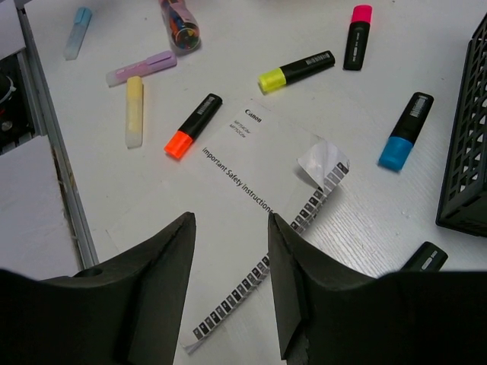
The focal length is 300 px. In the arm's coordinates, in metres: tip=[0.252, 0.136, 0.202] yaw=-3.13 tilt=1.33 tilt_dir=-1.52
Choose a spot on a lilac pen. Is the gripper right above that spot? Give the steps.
Lilac pen: at (161, 61)
Where the gripper would land: (270, 276)
Offset right in the image ≈ -0.156 m
Offset up in the image ≈ 0.325 m
Image right, in the arm's axes = (cos(yaw), sin(yaw)) = (cos(-3.13), sin(-3.13)) = (-1.000, -0.012)
Image up, in the arm's axes = (-sin(yaw), cos(yaw)) = (0.012, -1.000)
Move = offset right * image right + offset up * image up = -0.156 * (-1.000, -0.012) + 0.325 * (0.012, -1.000) = (0.160, -0.323) m
Target = tip + move = (0.252, 0.136) + (0.160, -0.323) = (0.412, -0.187) m
Length of the move = sqrt(0.160^2 + (-0.323)^2) = 0.360 m
Lined up (within 0.02 m)? 0.360 >= 0.02, so no
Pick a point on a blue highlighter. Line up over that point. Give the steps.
Blue highlighter: at (406, 131)
Where the gripper would land: (270, 276)
Offset right in the image ≈ 0.163 m
Offset up in the image ≈ 0.152 m
Image right, in the arm's axes = (cos(yaw), sin(yaw)) = (cos(-3.13), sin(-3.13)) = (-1.000, -0.012)
Image up, in the arm's axes = (-sin(yaw), cos(yaw)) = (0.012, -1.000)
Move = offset right * image right + offset up * image up = 0.163 * (-1.000, -0.012) + 0.152 * (0.012, -1.000) = (-0.161, -0.154) m
Target = tip + move = (0.252, 0.136) + (-0.161, -0.154) = (0.091, -0.018) m
Length of the move = sqrt((-0.161)^2 + (-0.154)^2) = 0.223 m
Lined up before the move (within 0.02 m)? 0.223 >= 0.02, so no
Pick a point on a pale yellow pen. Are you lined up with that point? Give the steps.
Pale yellow pen: at (134, 83)
Where the gripper would land: (270, 276)
Offset right in the image ≈ -0.195 m
Offset up in the image ≈ 0.284 m
Image right, in the arm's axes = (cos(yaw), sin(yaw)) = (cos(-3.13), sin(-3.13)) = (-1.000, -0.012)
Image up, in the arm's axes = (-sin(yaw), cos(yaw)) = (0.012, -1.000)
Move = offset right * image right + offset up * image up = -0.195 * (-1.000, -0.012) + 0.284 * (0.012, -1.000) = (0.198, -0.282) m
Target = tip + move = (0.252, 0.136) + (0.198, -0.282) = (0.450, -0.146) m
Length of the move = sqrt(0.198^2 + (-0.282)^2) = 0.345 m
Lined up (within 0.02 m)? 0.345 >= 0.02, so no
